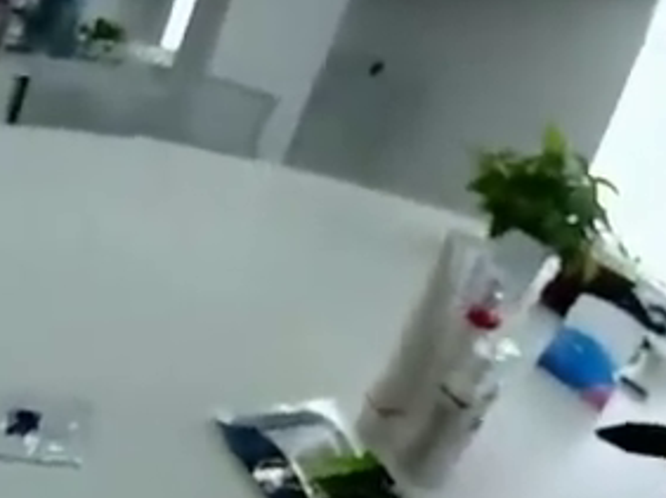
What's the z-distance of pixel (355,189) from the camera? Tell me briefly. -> Pixel (355,189) has a depth from the camera of 53.9 in.
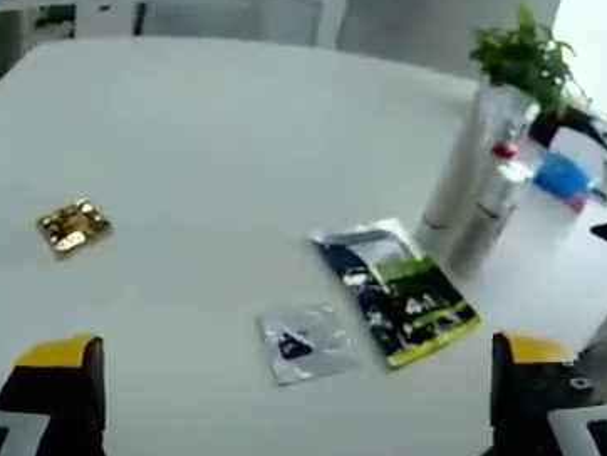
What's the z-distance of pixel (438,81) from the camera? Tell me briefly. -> Pixel (438,81) has a depth from the camera of 46.3 in.
